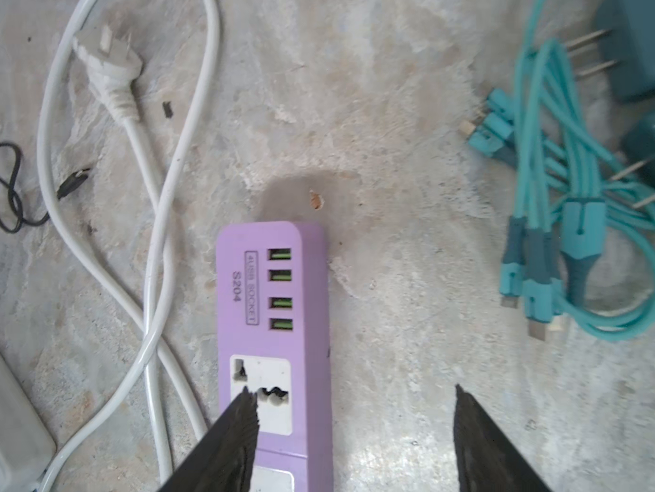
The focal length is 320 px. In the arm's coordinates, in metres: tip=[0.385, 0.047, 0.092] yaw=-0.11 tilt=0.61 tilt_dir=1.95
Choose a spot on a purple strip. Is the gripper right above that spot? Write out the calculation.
Purple strip: pixel (274, 307)
Going straight down, the gripper lands at: (394, 340)
Offset right in the picture: about -0.054 m
Offset up in the picture: about 0.018 m
Picture right, in the arm's axes = (cos(yaw), sin(yaw)) = (cos(-0.11), sin(-0.11)) = (0.994, -0.110)
Picture up, in the arm's axes = (-sin(yaw), cos(yaw)) = (0.110, 0.994)
Move = offset right * picture right + offset up * picture up = -0.054 * (0.994, -0.110) + 0.018 * (0.110, 0.994) = (-0.052, 0.024) m
Target = tip + move = (0.385, 0.047) + (-0.052, 0.024) = (0.333, 0.071) m
Distance to move = sqrt((-0.052)^2 + 0.024^2) = 0.057 m
Lined up (within 0.02 m)? 0.057 >= 0.02, so no
